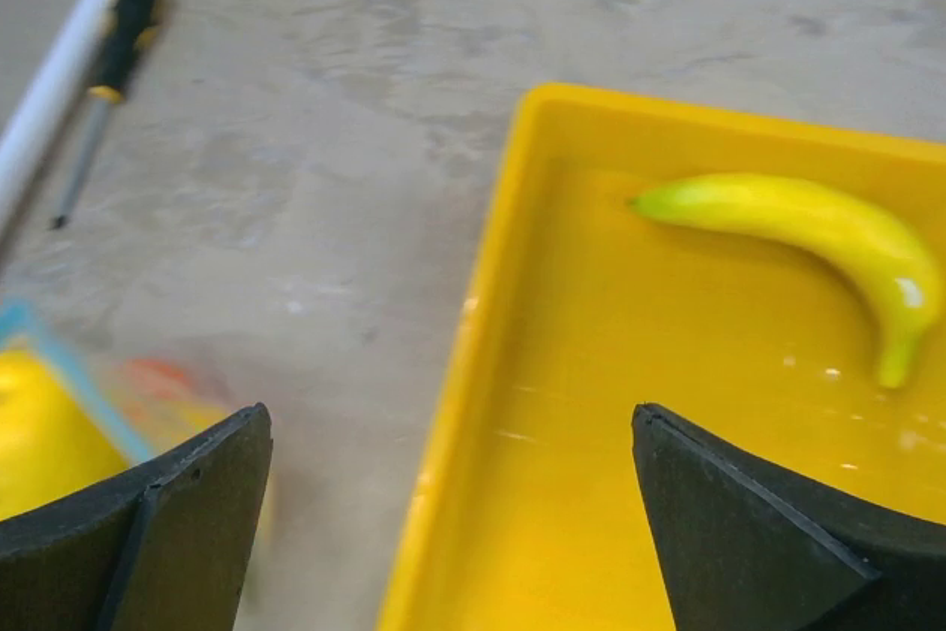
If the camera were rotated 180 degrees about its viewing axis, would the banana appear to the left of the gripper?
yes
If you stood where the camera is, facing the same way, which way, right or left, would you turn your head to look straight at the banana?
right
